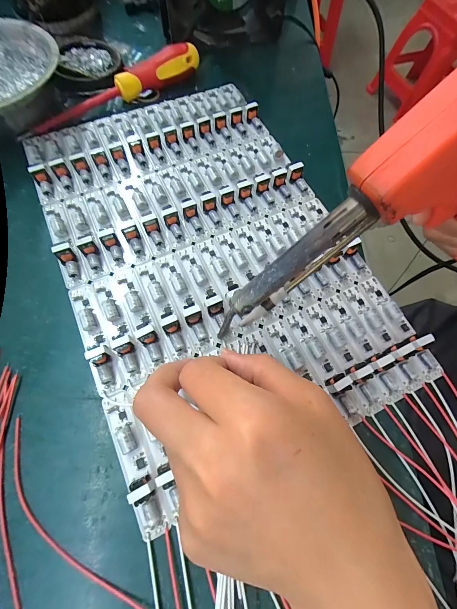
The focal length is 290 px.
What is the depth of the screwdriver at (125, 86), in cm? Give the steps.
Edge pixels: (21, 138), (198, 51)
Real size across the view ≈ 17.4 cm
Size in the image = √((198 − 21)² + (138 − 51)²) = 197 px
Depth = focal length × real size ÷ size in the image = 290 × 17.4 ÷ 197 = 25.6 cm
